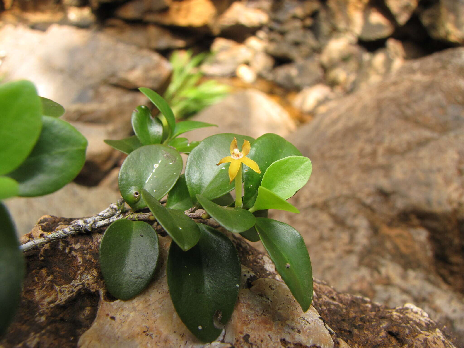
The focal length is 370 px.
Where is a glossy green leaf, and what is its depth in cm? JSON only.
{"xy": [204, 282], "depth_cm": 11.6}
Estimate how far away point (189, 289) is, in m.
0.11
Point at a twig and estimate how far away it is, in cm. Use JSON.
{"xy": [100, 223], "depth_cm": 13.4}
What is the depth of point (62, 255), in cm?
13.0
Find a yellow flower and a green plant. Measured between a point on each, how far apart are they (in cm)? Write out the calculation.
Yellow flower: at (239, 159), depth ≈ 11.2 cm
Green plant: at (207, 192), depth ≈ 12.7 cm
Difference in the image plane ≈ 1.5 cm
Depth difference = 12.7 - 11.2 = 1.5 cm
Straight-line distance = sqrt(difference in the image plane^2 + depth difference^2) = sqrt(1.5^2 + 1.5^2) = 2.1 cm
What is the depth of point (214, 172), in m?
0.13
